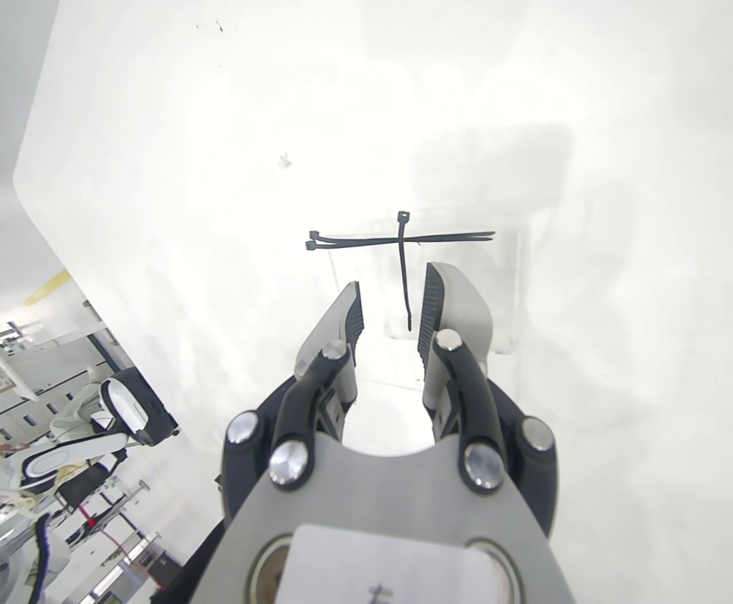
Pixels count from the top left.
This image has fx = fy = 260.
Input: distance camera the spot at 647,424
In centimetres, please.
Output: Roughly 13.7cm from the viewpoint.
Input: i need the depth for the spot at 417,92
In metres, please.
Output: 0.123m from the camera.
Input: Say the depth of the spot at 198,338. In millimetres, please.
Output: Around 315mm.
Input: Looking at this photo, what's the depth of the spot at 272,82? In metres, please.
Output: 0.152m, roughly.
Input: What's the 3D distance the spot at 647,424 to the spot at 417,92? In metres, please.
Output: Approximately 0.210m.
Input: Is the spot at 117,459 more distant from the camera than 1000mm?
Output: Yes.
